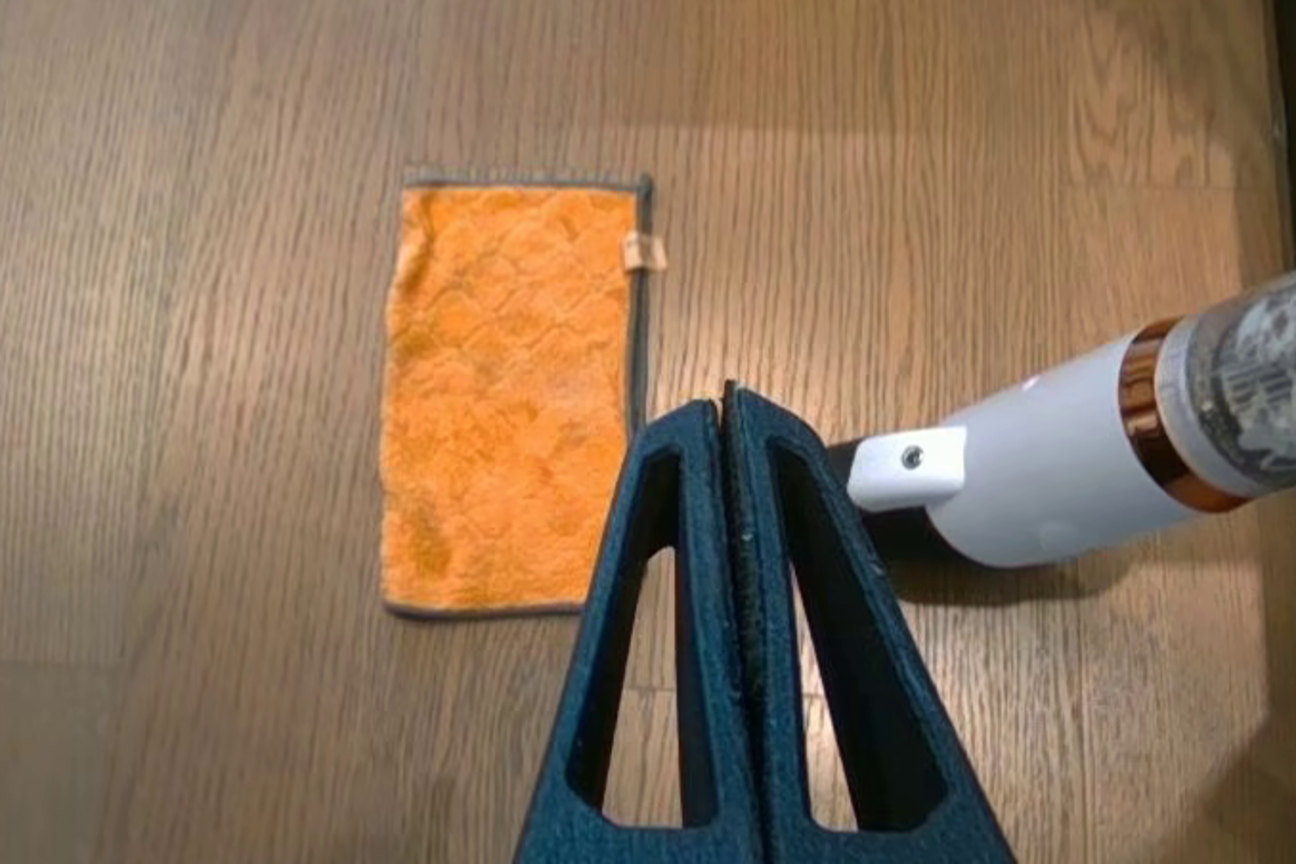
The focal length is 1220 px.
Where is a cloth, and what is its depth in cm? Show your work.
Location: (509, 394)
Opposite edges: (506, 613), (531, 184)
Span in pixels = sqrt((531 - 506)^2 + (613 - 184)^2) = 430 px
True span: about 24.6 cm
Distance = focal length * true span / span in pixels = 1220 * 24.6 / 430 = 69.8 cm
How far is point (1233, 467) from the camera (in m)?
0.43
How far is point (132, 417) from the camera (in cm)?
68.2
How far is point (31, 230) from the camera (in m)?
0.71
